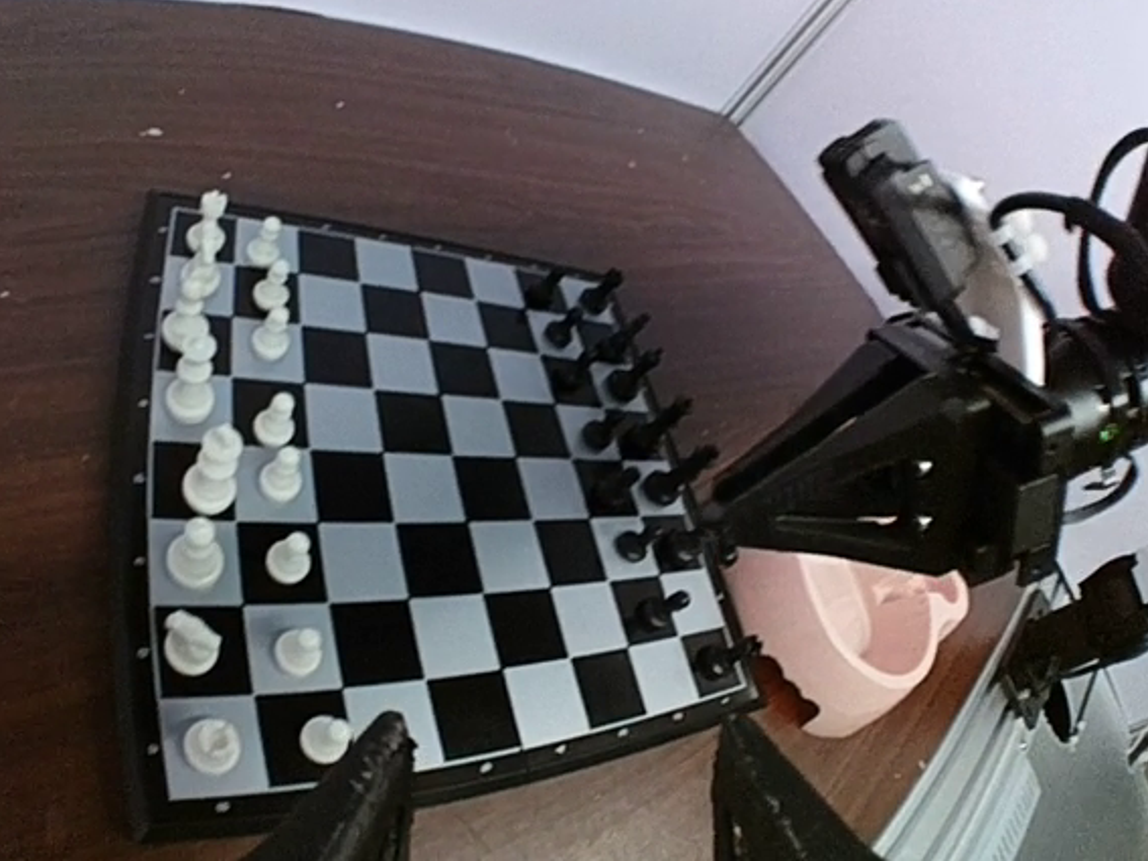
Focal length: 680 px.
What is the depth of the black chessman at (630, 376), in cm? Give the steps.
Actual size ≈ 3.7 cm
Edges: (610, 396), (658, 349)
Size in pixels = √((658 - 610)² + (396 - 349)²) = 67 px
Distance = focal length · actual size / size in pixels = 680 · 3.7 / 67 = 37.6 cm
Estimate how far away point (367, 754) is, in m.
0.077
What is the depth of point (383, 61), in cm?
48.8
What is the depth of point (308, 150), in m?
0.381
